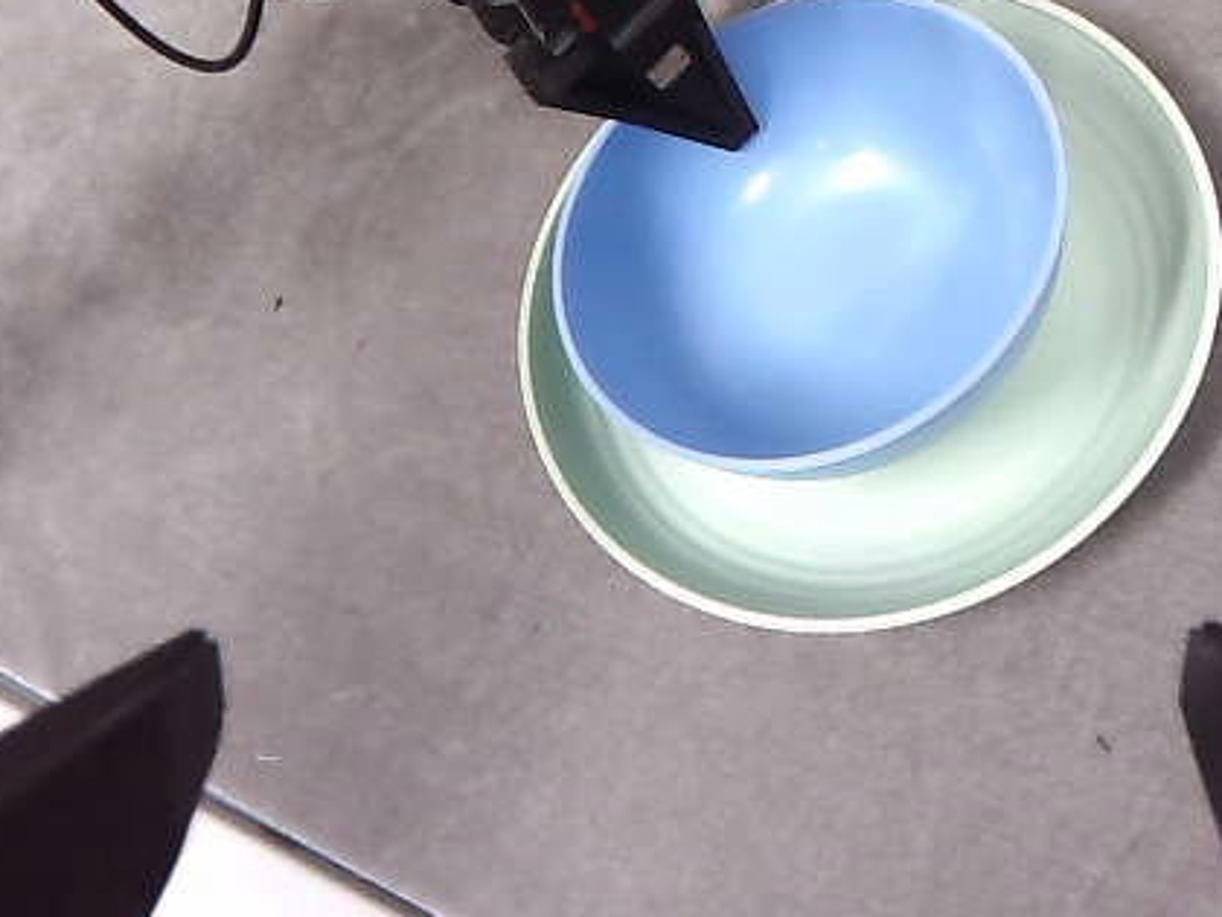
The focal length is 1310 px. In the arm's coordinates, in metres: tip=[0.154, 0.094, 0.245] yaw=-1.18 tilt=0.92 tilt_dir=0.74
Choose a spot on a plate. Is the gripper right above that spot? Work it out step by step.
Plate: at (1086, 417)
Going straight down, the gripper lands at: (1086, 892)
Offset right in the image: about 0.015 m
Offset up in the image: about 0.115 m
Image right, in the arm's axes = (cos(yaw), sin(yaw)) = (cos(-1.18), sin(-1.18)) = (0.381, -0.925)
Image up, in the arm's axes = (-sin(yaw), cos(yaw)) = (0.925, 0.381)
Move = offset right * image right + offset up * image up = 0.015 * (0.381, -0.925) + 0.115 * (0.925, 0.381) = (0.112, 0.030) m
Target = tip + move = (0.154, 0.094) + (0.112, 0.030) = (0.266, 0.124) m
Distance to move = sqrt(0.112^2 + 0.030^2) = 0.116 m
Lined up (within 0.02 m)? 0.116 >= 0.02, so no
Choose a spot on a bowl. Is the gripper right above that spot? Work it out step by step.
Bowl: at (810, 228)
Going straight down, the gripper lands at: (1086, 892)
Offset right in the image: about -0.055 m
Offset up in the image: about 0.184 m
Image right, in the arm's axes = (cos(yaw), sin(yaw)) = (cos(-1.18), sin(-1.18)) = (0.381, -0.925)
Image up, in the arm's axes = (-sin(yaw), cos(yaw)) = (0.925, 0.381)
Move = offset right * image right + offset up * image up = -0.055 * (0.381, -0.925) + 0.184 * (0.925, 0.381) = (0.149, 0.121) m
Target = tip + move = (0.154, 0.094) + (0.149, 0.121) = (0.303, 0.215) m
Distance to move = sqrt(0.149^2 + 0.121^2) = 0.192 m
Lined up (within 0.02 m)? 0.192 >= 0.02, so no
